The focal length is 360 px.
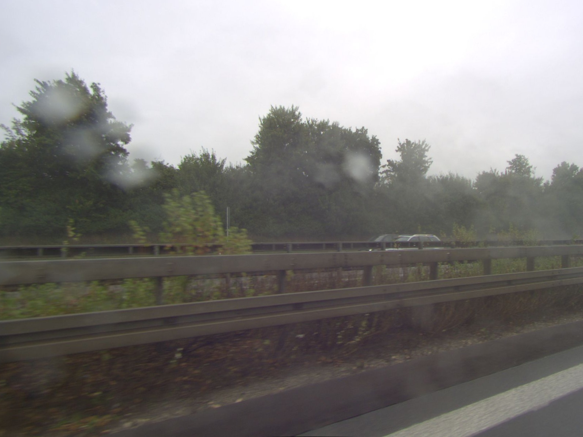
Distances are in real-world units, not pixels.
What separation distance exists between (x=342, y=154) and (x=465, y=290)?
29819 mm

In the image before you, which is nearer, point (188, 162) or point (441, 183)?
point (188, 162)

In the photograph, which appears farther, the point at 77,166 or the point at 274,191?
the point at 274,191

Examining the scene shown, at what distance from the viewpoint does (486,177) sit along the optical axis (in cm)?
5027

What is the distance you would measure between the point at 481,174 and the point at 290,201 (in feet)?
114

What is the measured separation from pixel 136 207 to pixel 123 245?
72.1ft

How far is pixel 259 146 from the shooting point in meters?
31.9

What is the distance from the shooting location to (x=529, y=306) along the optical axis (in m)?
6.03

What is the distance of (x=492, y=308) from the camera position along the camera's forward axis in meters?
5.79

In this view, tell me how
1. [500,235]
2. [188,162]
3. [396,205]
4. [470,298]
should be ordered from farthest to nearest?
[396,205] → [188,162] → [500,235] → [470,298]

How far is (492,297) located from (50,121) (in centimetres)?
2817

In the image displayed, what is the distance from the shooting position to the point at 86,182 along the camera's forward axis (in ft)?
81.5

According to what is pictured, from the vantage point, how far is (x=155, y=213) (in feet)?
88.8

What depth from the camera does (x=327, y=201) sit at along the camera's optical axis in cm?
3237

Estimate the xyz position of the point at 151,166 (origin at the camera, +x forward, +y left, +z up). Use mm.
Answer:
(28600, 10860, 3900)

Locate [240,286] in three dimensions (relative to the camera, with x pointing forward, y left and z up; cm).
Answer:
(470, 65, -85)

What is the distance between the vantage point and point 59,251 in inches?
234

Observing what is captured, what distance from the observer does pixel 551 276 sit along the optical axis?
659 cm

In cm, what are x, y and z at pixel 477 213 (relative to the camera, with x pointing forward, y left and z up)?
(4407, -2350, 67)

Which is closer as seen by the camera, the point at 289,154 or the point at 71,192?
the point at 71,192

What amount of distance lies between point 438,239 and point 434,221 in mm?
32776

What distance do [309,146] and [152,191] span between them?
516 inches

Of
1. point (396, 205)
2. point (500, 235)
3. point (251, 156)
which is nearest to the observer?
point (500, 235)
